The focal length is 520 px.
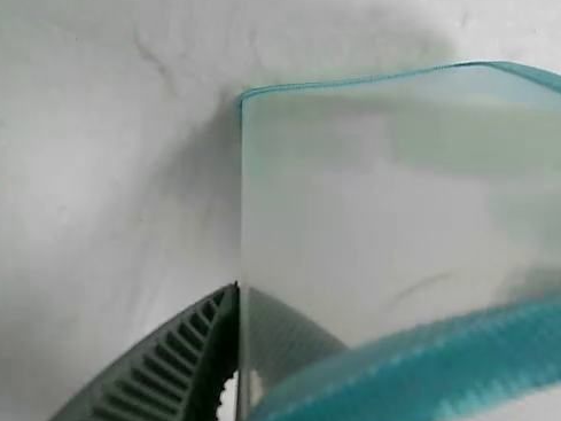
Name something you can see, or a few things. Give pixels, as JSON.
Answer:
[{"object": "pouch", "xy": [394, 227]}, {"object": "teal zip band", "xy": [441, 349]}]

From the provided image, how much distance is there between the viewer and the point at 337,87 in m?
0.253

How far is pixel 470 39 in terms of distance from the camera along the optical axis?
0.257 metres

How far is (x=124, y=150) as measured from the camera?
25.6cm

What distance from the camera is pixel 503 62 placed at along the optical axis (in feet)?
0.847

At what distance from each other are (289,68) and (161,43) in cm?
6.4

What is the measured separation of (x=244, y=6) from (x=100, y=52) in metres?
0.074

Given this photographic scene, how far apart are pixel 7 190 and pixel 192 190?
0.092 metres

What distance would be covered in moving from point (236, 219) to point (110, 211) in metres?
0.064

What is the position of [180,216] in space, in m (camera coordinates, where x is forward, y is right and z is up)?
(0.261, -0.051, -0.003)

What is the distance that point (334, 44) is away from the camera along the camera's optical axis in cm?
25.5

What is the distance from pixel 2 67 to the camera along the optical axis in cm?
24.9

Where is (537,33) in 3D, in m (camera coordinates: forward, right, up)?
(0.258, 0.127, 0.088)

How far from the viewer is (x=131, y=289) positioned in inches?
10.43

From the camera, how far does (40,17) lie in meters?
0.247
